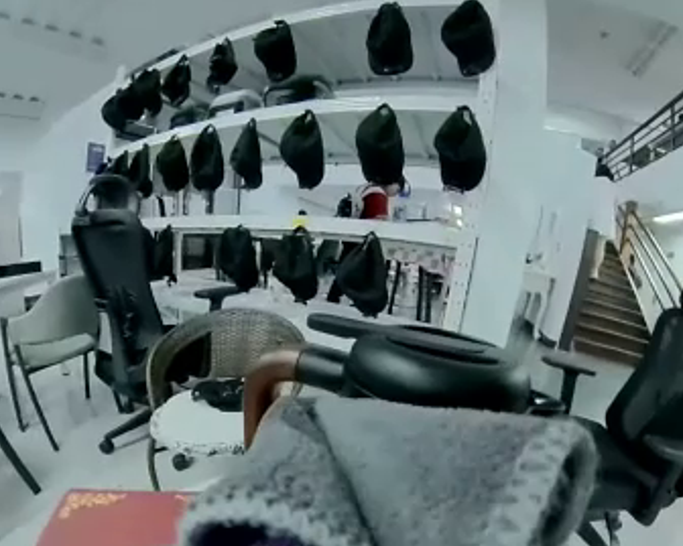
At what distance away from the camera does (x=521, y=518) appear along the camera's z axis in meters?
0.042

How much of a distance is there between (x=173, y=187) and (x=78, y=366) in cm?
177.4

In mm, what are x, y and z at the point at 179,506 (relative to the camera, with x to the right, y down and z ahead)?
(-139, 185, 187)

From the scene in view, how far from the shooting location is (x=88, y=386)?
4.988ft

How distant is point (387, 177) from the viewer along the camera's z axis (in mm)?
1005

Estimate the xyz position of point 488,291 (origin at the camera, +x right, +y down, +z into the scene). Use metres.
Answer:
(0.663, 0.060, 1.318)

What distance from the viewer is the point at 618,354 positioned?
8.657 feet

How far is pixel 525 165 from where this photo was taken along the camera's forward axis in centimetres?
126.4

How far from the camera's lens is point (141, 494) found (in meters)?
0.193

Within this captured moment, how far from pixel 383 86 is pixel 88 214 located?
1.514 m

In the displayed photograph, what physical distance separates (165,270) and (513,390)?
61.65 inches

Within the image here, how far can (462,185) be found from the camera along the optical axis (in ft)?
2.967

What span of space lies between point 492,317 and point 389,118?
933 millimetres

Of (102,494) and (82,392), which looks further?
(82,392)

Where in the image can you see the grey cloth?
[433, 506]

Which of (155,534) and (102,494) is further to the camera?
(102,494)

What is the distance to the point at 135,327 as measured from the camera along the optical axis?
1.059 m

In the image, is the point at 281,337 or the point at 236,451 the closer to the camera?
the point at 236,451
